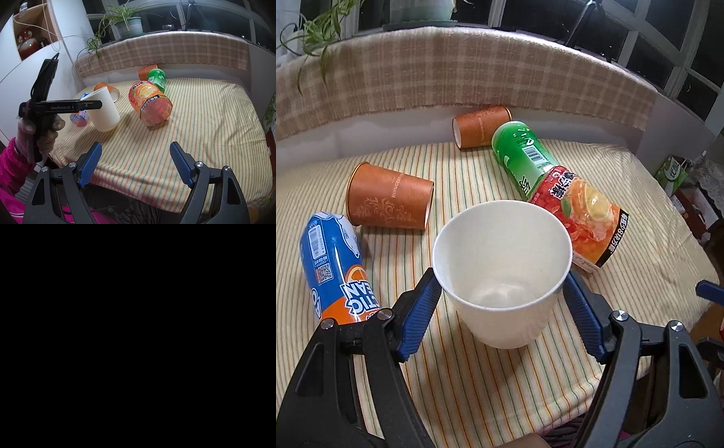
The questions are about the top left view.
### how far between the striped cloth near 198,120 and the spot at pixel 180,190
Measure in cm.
Best guess: 16.4 centimetres.

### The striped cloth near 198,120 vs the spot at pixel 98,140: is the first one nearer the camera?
yes

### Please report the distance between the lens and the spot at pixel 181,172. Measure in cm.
7.6 centimetres from the camera.

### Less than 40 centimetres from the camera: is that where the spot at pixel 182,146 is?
yes

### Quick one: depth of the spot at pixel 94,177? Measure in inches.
It's roughly 7.9 inches from the lens.

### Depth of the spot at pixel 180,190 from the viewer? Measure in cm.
Maybe 13.0 centimetres.

